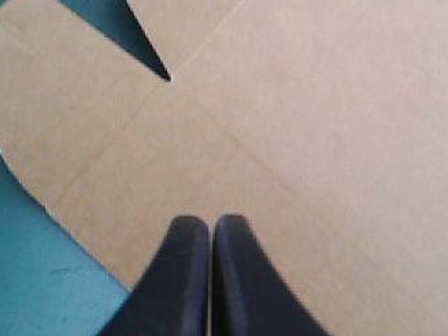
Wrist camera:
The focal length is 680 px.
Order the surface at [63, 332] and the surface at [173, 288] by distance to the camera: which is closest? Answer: I'd say the surface at [173, 288].
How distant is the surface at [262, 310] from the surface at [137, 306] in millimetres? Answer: It comes to 16 mm.
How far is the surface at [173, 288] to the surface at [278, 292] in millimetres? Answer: Estimated: 14 mm.
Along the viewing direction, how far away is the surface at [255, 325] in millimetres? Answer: The surface at [255, 325] sits about 86 mm away.
